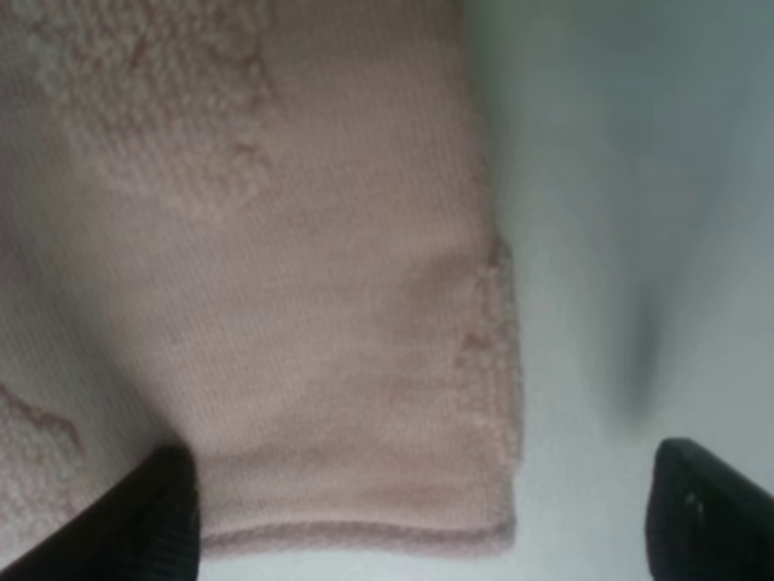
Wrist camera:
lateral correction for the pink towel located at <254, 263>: left
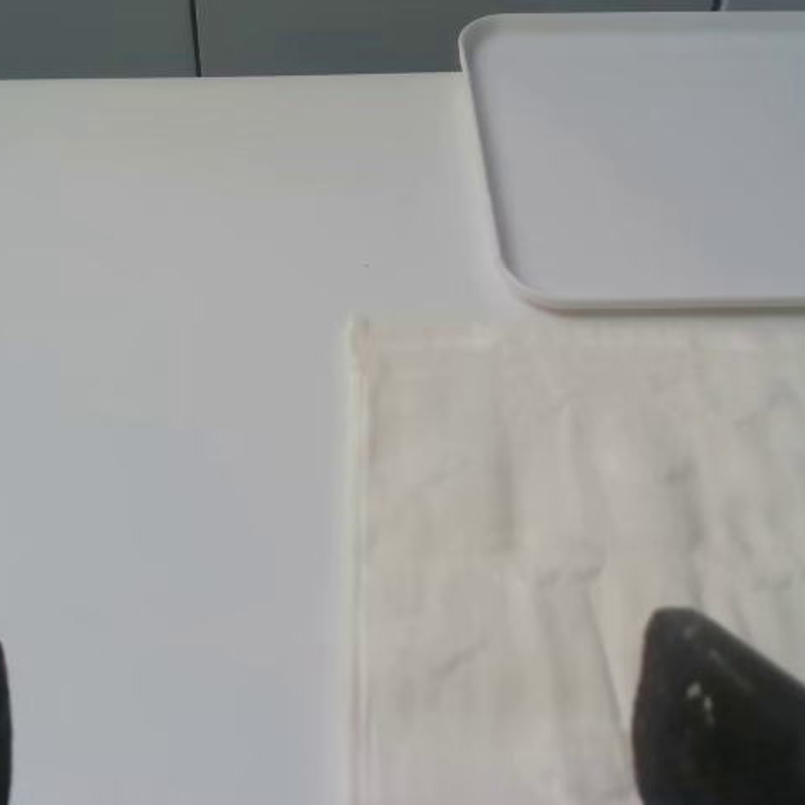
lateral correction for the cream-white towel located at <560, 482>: right
